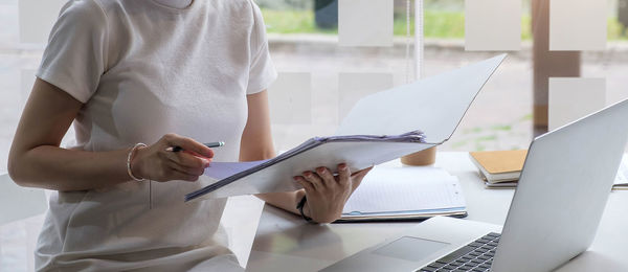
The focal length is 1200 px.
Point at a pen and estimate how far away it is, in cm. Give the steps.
Location: (206, 144)
Endpoints: (165, 150), (224, 143)
Size in pixels = sqrt((224 - 165)^2 + (150 - 143)^2) = 59 px
Physical size ≈ 9.2 cm
Depth = focal length * physical size / size in pixels = 1200 * 9.2 / 59 = 187.1 cm
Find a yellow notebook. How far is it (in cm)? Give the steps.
Location: (499, 164)
Endpoints: (471, 160), (522, 164)
Size in pixels = sqrt((522 - 471)^2 + (164 - 160)^2) = 51 px
Physical size ≈ 10.6 cm
Depth = focal length * physical size / size in pixels = 1200 * 10.6 / 51 = 249.4 cm
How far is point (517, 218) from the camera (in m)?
1.629
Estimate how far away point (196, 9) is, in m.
2.277
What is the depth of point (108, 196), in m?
2.155
